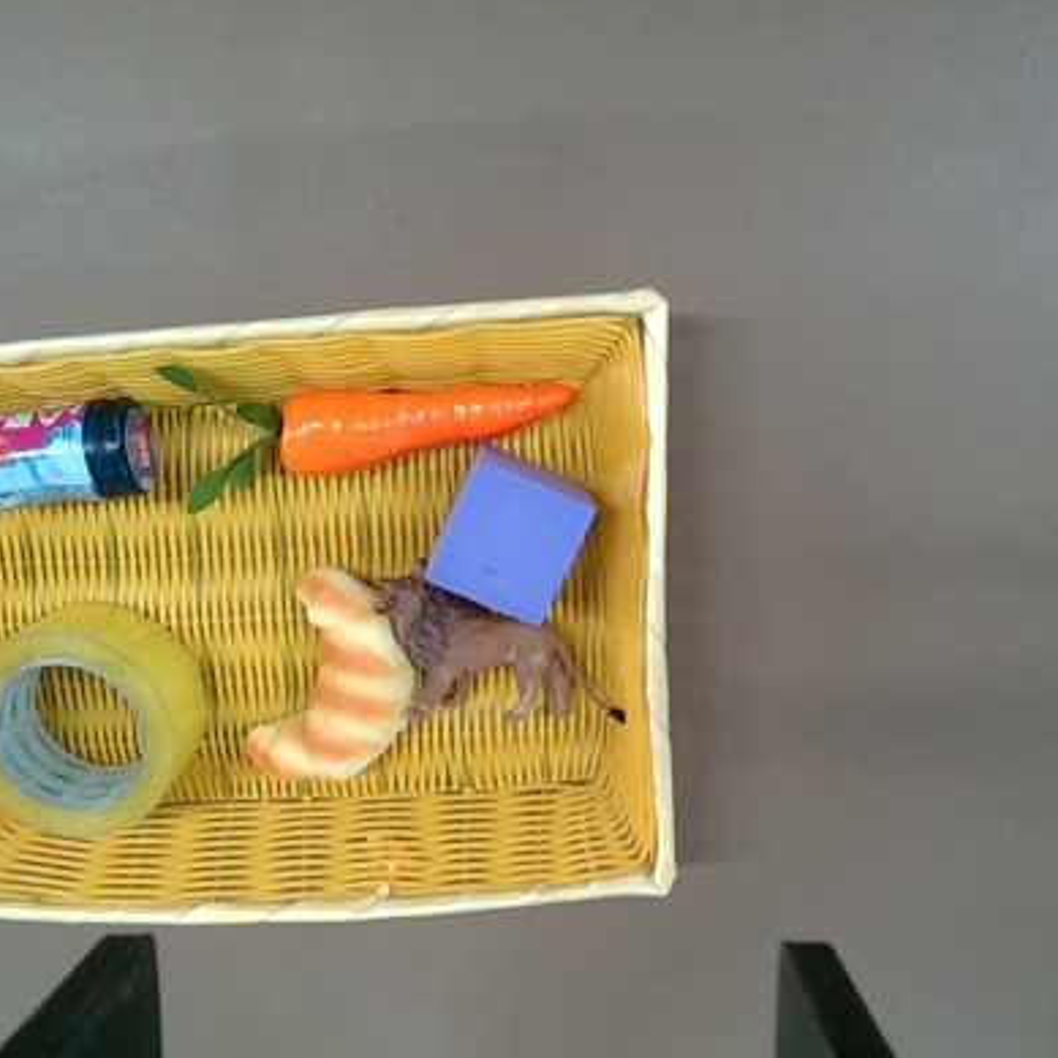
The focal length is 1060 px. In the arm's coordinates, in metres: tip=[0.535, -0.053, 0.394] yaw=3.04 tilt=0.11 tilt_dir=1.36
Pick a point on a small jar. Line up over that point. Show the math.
Small jar: at (85, 450)
Spot straight below the gripper: (525, 554)
Error right in the image ≈ -0.204 m
Error up in the image ≈ 0.049 m
Image right, in the arm's axes = (cos(yaw), sin(yaw)) = (cos(3.04), sin(3.04)) = (-0.995, 0.101)
Image up, in the arm's axes = (-sin(yaw), cos(yaw)) = (-0.101, -0.995)
Move = error right × image right + error up × image up = -0.204 × (-0.995, 0.101) + 0.049 × (-0.101, -0.995) = (0.198, -0.069) m
Target = tip + move = (0.535, -0.053) + (0.198, -0.069) = (0.733, -0.122) m
Distance to move = √(0.198² + (-0.069)²) = 0.210 m
Lined up to begin with (within 0.02 m)? 0.210 ≥ 0.02, so no
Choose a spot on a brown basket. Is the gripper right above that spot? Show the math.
Brown basket: at (482, 811)
Spot straight below the gripper: (525, 554)
Error right in the image ≈ -0.027 m
Error up in the image ≈ -0.151 m
Image right, in the arm's axes = (cos(yaw), sin(yaw)) = (cos(3.04), sin(3.04)) = (-0.995, 0.101)
Image up, in the arm's axes = (-sin(yaw), cos(yaw)) = (-0.101, -0.995)
Move = error right × image right + error up × image up = -0.027 × (-0.995, 0.101) + (-0.151) × (-0.101, -0.995) = (0.042, 0.148) m
Target = tip + move = (0.535, -0.053) + (0.042, 0.148) = (0.577, 0.095) m
Distance to move = √(0.042² + 0.148²) = 0.154 m
Lined up (within 0.02 m)? 0.154 ≥ 0.02, so no
